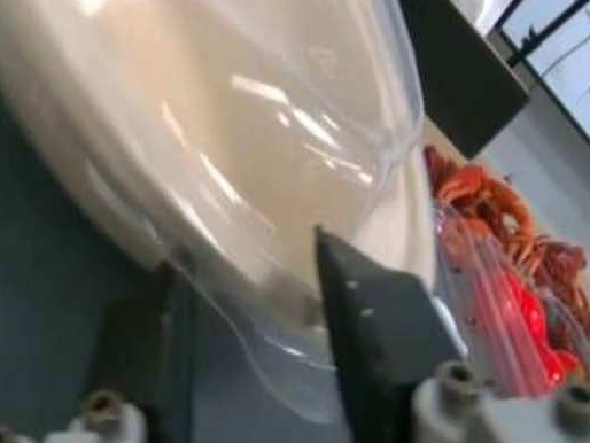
What's the depth of the spot at 149,207 in this frame? I need it in centimetres. Round it.

~11 cm

Estimate depth: the spot at 262,393. I need it in centimetres. Round it.

~18 cm

The spot at 383,373 and the spot at 481,352: how much farther off is the second one? I need it in centimetres. Round it.

~21 cm

